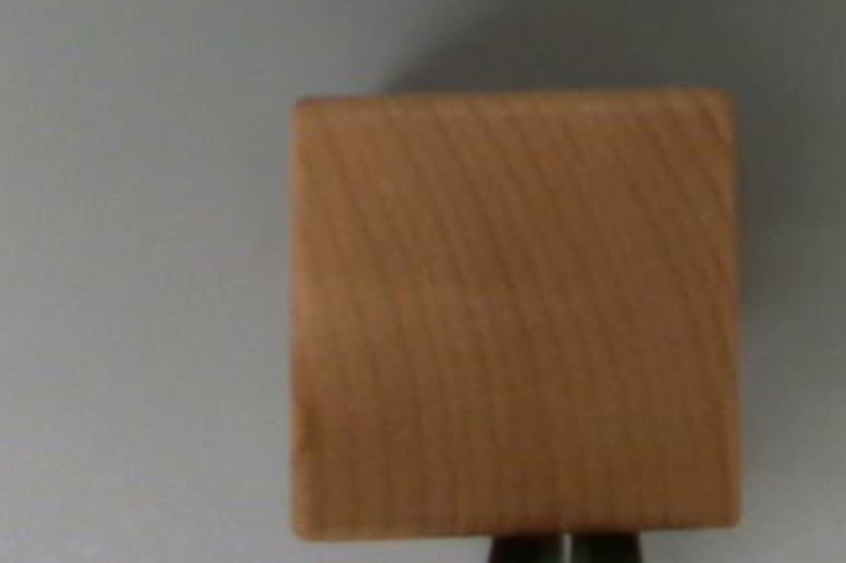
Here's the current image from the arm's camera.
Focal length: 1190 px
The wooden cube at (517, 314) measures 4 cm across.
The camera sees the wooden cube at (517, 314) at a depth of 12 cm.
